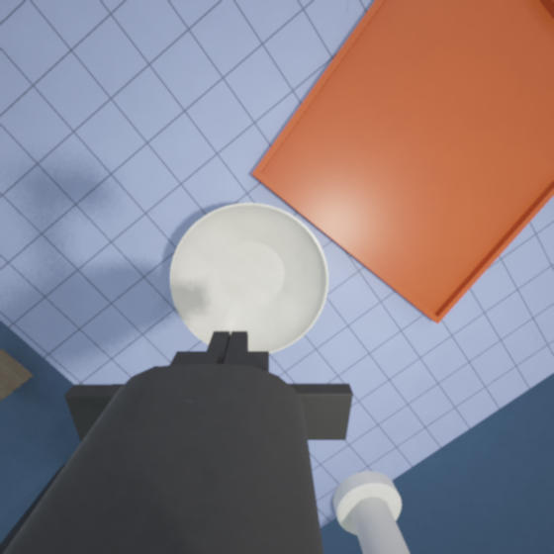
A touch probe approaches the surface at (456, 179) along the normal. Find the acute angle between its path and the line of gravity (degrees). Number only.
0
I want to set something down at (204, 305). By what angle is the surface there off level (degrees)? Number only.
44
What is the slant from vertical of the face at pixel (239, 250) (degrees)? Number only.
89
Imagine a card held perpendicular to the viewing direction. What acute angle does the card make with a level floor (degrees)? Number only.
13
